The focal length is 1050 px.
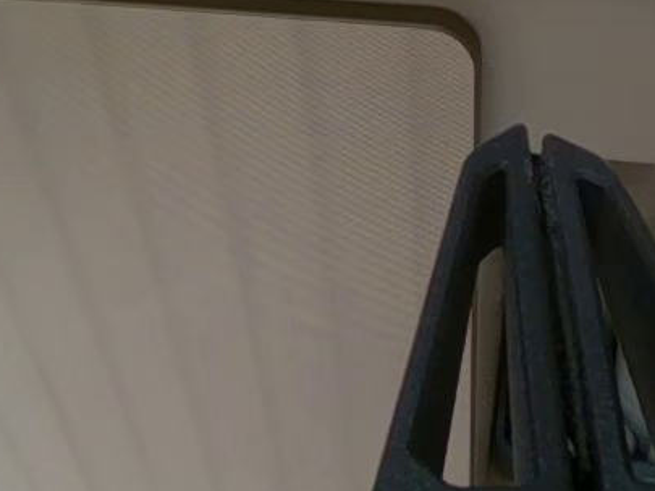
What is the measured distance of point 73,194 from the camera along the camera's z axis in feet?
1.683

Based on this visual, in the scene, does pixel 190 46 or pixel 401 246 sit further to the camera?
pixel 401 246

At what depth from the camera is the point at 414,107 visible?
0.430 metres

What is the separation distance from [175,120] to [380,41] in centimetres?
10.6

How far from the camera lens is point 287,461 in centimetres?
64.0

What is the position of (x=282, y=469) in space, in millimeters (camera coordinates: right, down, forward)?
(-25, 134, 647)

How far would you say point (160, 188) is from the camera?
1.634 ft

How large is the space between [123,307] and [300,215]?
0.131 metres

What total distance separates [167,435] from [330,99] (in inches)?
11.37

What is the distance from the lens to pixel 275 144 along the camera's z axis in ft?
1.516

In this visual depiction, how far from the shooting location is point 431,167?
451 mm

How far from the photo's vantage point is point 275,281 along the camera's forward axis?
527mm

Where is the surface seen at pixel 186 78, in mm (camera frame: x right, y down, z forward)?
(-57, -70, 447)

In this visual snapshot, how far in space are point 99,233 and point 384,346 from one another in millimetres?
152

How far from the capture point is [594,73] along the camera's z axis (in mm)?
413
